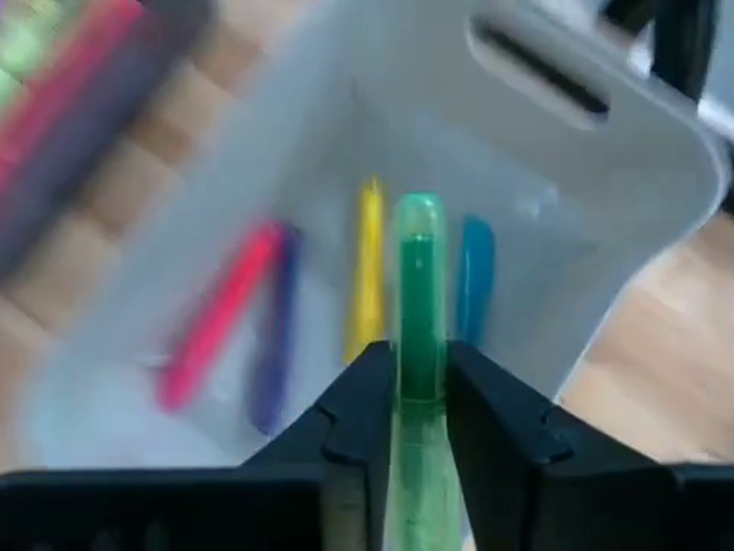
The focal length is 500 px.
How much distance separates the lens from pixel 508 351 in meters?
0.22

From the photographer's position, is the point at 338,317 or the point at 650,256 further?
the point at 338,317

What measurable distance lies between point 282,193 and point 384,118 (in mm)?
61

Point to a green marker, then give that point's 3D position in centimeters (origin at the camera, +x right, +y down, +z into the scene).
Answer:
(418, 291), at (1.0, 0.3, 9.4)

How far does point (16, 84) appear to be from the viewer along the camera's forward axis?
0.21 m

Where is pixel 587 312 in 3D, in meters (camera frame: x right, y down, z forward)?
(0.085, 0.014, 0.188)

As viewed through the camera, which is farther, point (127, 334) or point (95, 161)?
point (95, 161)

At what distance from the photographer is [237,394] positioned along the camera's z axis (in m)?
0.22

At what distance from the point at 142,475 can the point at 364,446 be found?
0.03 m

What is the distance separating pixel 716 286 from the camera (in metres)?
0.23

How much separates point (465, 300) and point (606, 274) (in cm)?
5.9

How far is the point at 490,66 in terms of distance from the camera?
0.19m

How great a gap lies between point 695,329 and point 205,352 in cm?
22.1

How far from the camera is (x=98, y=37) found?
216 millimetres

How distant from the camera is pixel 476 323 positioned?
21.9cm

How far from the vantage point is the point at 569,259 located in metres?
0.23

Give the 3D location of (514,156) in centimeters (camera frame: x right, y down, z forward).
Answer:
(6.7, -5.4, 22.4)

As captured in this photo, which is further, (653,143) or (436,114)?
(436,114)
